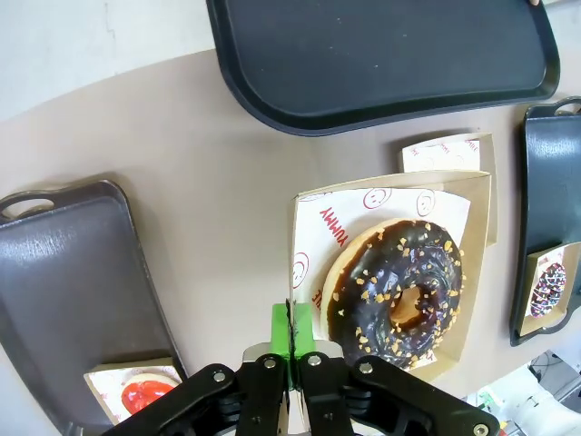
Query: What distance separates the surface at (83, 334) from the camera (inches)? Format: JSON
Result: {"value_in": 13.7}
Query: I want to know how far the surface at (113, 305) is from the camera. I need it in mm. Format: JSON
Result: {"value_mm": 343}
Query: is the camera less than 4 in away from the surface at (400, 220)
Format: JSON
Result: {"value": false}
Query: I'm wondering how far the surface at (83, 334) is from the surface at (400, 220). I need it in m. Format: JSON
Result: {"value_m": 0.403}
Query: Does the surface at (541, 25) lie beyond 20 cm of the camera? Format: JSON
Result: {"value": true}
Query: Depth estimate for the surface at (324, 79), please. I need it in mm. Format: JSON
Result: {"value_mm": 320}
